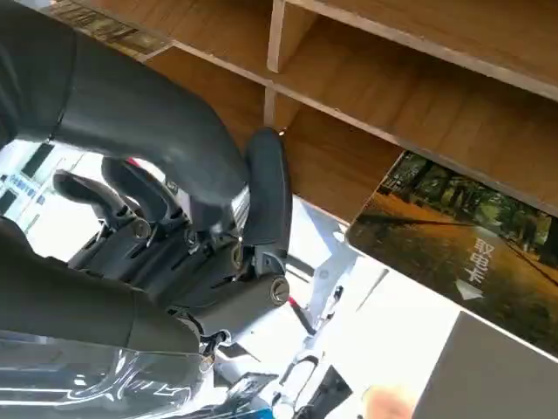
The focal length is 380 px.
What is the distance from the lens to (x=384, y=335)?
899 millimetres

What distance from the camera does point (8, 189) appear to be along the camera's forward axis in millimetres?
3151

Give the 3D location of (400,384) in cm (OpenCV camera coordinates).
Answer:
(27.1, 39.3, 86.3)

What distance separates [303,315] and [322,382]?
147.3 centimetres

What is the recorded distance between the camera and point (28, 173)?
315.1cm

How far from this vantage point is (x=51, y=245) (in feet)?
10.042

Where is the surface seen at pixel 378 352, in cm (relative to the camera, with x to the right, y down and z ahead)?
(23.1, 33.3, 89.6)

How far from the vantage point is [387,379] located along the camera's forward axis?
0.878 m

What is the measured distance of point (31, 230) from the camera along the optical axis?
287.9cm

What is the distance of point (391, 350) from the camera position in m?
0.886

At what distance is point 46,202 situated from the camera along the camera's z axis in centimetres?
294.0

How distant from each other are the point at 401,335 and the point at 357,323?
0.340ft

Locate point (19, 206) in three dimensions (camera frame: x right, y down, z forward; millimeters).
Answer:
(-2187, -27, 3006)

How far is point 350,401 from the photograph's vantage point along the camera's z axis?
1820 mm
